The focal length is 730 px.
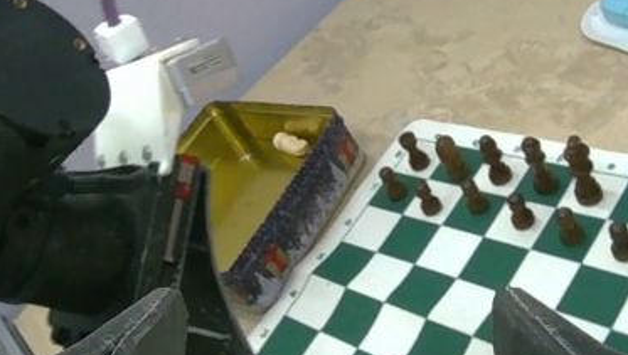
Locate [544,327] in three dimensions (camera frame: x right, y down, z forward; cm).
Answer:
(3.7, 2.4, 11.3)

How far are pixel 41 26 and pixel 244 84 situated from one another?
59.5 centimetres

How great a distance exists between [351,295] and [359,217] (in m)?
0.076

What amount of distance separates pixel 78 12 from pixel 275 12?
221 mm

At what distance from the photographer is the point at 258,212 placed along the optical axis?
2.104 ft

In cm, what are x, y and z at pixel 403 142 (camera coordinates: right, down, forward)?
(7.0, -2.7, 57.3)

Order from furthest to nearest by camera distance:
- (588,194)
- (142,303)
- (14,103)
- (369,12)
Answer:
(369,12), (588,194), (14,103), (142,303)

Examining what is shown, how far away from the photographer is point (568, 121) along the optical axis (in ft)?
1.783

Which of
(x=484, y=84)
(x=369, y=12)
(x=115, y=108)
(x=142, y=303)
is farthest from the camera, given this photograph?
(x=369, y=12)

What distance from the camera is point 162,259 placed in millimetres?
316

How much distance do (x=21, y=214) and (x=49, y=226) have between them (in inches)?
0.50

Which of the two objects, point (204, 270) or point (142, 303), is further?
point (204, 270)

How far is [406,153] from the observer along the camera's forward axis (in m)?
0.602

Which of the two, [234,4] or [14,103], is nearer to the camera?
[14,103]

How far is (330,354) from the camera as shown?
1.637ft

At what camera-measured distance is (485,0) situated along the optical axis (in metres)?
0.705

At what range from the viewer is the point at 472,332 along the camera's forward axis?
454 millimetres

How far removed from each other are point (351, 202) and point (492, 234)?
133mm

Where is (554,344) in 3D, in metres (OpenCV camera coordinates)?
(0.036, 0.025, 0.106)

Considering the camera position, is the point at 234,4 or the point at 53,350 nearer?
the point at 53,350

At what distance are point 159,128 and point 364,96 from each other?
0.384 metres

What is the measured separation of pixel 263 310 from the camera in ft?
1.825

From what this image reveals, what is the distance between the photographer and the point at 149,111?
329 millimetres
